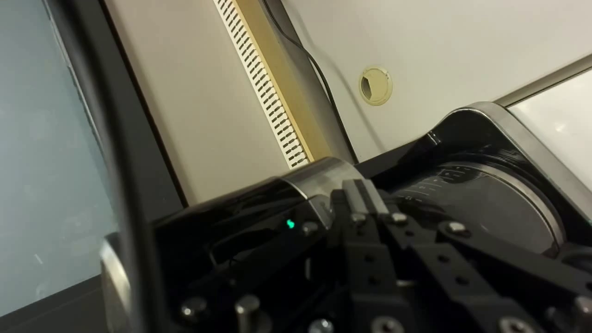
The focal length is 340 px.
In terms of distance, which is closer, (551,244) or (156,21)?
(551,244)

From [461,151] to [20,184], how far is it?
62.6 cm

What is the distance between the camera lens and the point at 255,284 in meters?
0.09

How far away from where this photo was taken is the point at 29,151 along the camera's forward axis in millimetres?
542

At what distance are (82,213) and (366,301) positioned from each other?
0.61 meters

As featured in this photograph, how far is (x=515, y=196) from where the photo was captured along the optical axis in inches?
11.55

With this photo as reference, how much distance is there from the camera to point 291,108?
586mm

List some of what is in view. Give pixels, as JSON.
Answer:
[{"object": "green light", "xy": [291, 224]}]

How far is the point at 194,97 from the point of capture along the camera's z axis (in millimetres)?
582

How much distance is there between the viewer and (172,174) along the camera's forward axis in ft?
1.72

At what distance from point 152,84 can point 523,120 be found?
0.52m

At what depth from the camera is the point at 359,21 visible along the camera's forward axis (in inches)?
23.35

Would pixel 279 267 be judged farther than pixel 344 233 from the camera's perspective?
No

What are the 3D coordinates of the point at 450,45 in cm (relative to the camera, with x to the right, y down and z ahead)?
(21.9, -17.5, 48.6)

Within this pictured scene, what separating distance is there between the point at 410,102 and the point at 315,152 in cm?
17.6

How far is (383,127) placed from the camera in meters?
0.61

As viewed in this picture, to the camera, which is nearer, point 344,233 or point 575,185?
point 344,233

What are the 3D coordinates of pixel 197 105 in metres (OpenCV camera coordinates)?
(-0.171, -0.107, 0.579)
